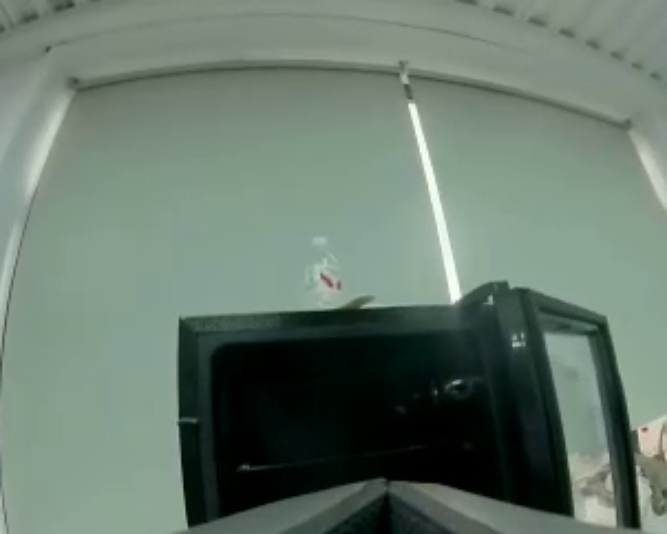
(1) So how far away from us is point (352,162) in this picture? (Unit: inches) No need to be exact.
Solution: 59 in.
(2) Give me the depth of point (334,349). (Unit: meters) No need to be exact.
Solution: 0.39 m.
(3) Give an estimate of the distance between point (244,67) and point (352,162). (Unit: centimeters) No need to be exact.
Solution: 88 cm.
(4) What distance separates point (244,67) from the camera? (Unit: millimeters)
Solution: 1736 mm.
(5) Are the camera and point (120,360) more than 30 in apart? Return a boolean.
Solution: True
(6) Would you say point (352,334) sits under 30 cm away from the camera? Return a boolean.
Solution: False
